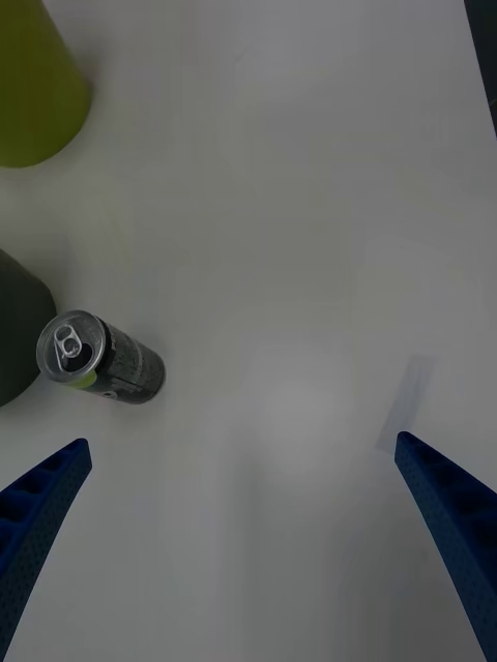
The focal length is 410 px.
[INFO] range to the spot at pixel (x=167, y=418): 353 millimeters
[INFO] nearest to cam (the green bin @ (x=36, y=88)|the can @ (x=100, y=360)): the can
[INFO] est. distance the gray bin @ (x=20, y=331) to the green bin @ (x=36, y=88): 258 millimeters
[INFO] the spot at pixel (x=241, y=313) / the spot at pixel (x=465, y=186) distance: 229 millimeters
[INFO] more remote of the gray bin @ (x=20, y=331) and the spot at pixel (x=119, y=368): the gray bin @ (x=20, y=331)
[INFO] camera range to the spot at pixel (x=467, y=645): 269 millimeters
[INFO] distance camera to the spot at pixel (x=124, y=329): 388 millimeters
[INFO] point-to-point distance the spot at pixel (x=124, y=329)–the can @ (x=100, y=360): 121 millimeters
